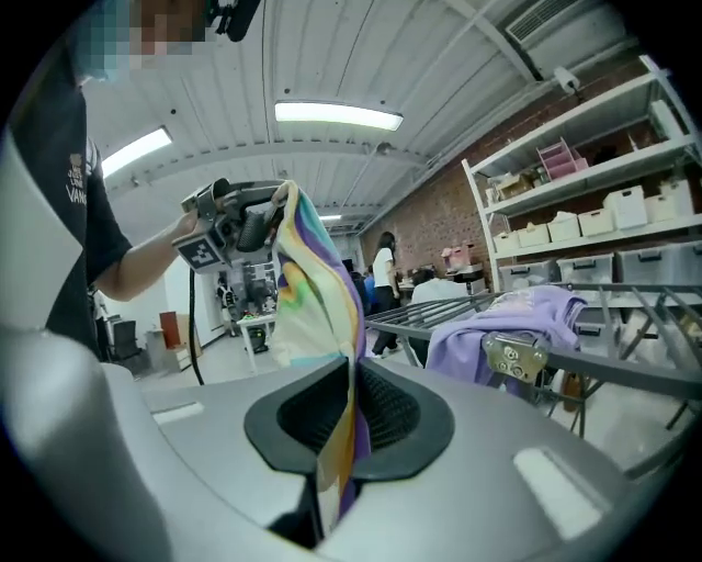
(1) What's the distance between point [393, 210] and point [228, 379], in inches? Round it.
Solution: approx 171 inches
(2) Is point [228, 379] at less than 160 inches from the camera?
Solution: Yes.
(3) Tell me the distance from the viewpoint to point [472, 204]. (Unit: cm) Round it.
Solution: Roughly 187 centimetres from the viewpoint.
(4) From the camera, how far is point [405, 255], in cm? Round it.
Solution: Close to 353 centimetres.
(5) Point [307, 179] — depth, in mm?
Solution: Close to 2613 millimetres.
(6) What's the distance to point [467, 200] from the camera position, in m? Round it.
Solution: Around 1.91 metres.
